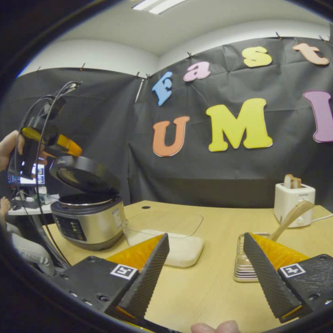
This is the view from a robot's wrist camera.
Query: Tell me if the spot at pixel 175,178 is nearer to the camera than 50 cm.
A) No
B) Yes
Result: A)
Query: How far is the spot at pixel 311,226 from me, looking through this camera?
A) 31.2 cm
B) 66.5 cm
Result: A)
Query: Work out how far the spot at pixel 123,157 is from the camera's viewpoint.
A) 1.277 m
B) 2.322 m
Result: A)
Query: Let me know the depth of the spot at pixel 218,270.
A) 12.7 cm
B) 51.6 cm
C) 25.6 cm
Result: C)
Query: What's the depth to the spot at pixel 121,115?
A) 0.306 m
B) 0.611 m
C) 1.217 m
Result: C)
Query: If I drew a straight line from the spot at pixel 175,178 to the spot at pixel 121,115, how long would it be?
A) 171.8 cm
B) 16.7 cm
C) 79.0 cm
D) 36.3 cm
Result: C)
